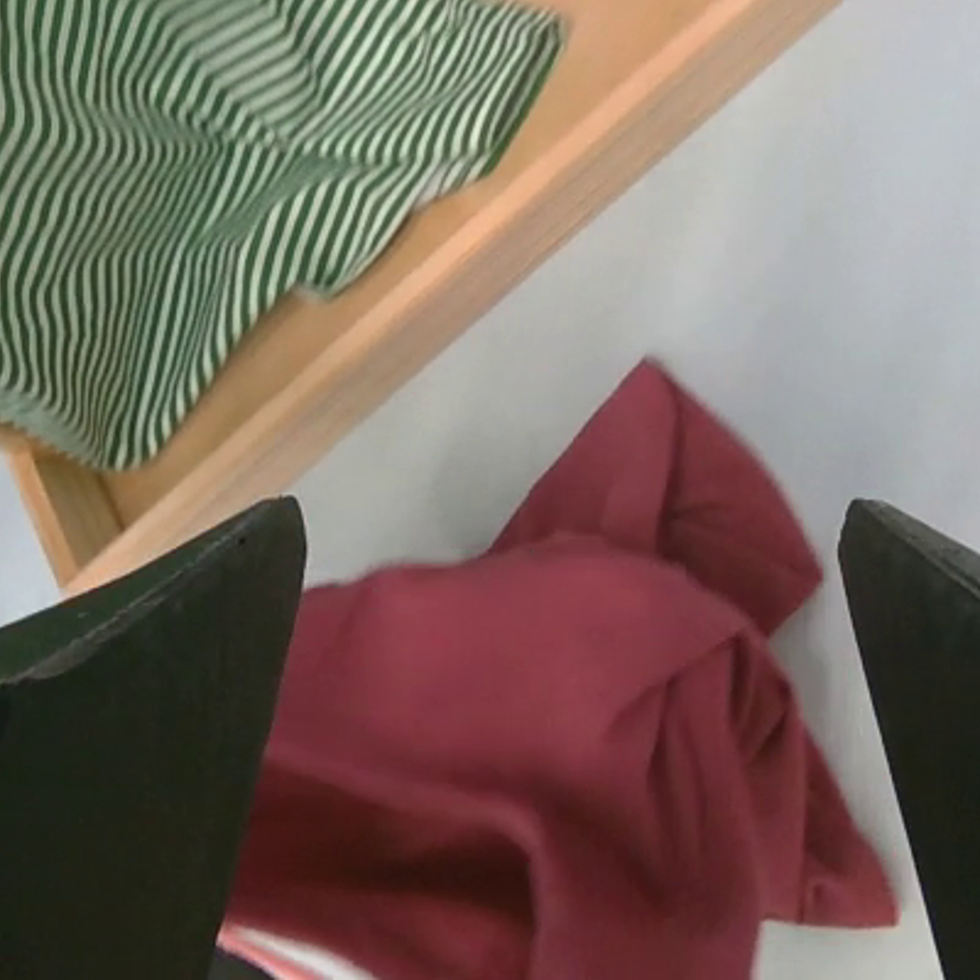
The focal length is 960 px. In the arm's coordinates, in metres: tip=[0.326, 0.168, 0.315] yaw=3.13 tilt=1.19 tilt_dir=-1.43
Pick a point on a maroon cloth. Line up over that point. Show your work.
Maroon cloth: at (545, 765)
Going straight down, the gripper lands at: (827, 605)
Error right in the picture ≈ -0.080 m
Error up in the picture ≈ -0.057 m
Picture right, in the arm's axes = (cos(yaw), sin(yaw)) = (cos(3.13), sin(3.13)) = (-1.000, 0.012)
Picture up, in the arm's axes = (-sin(yaw), cos(yaw)) = (-0.012, -1.000)
Move = error right × picture right + error up × picture up = -0.080 × (-1.000, 0.012) + (-0.057) × (-0.012, -1.000) = (0.081, 0.056) m
Goal = tip + move = (0.326, 0.168) + (0.081, 0.056) = (0.407, 0.224) m
Length of the move = √(0.081² + 0.056²) = 0.098 m
Lined up before moving (within 0.02 m)? 0.098 ≥ 0.02, so no
